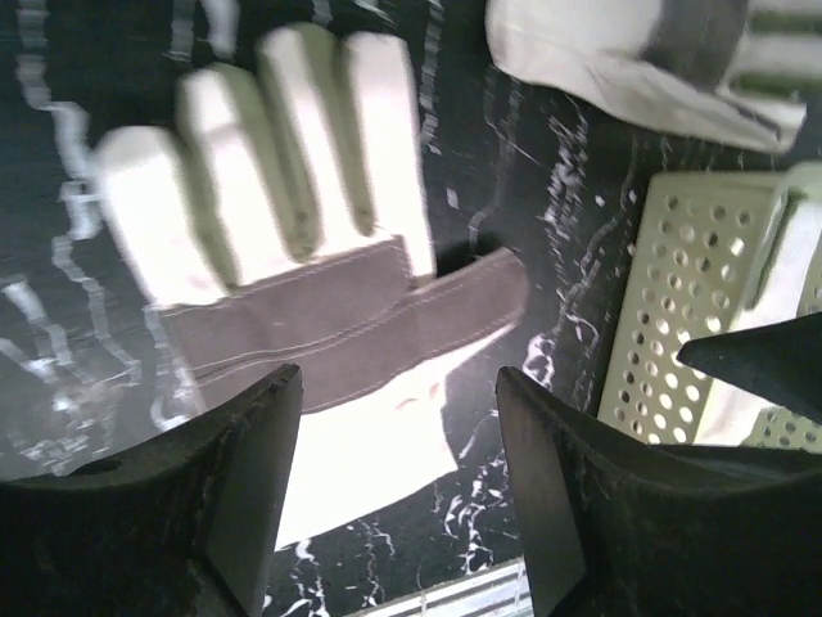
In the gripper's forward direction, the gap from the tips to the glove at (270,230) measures 8.8 cm.
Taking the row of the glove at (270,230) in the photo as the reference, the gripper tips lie below it.
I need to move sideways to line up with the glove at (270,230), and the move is 5.8 cm to the left.
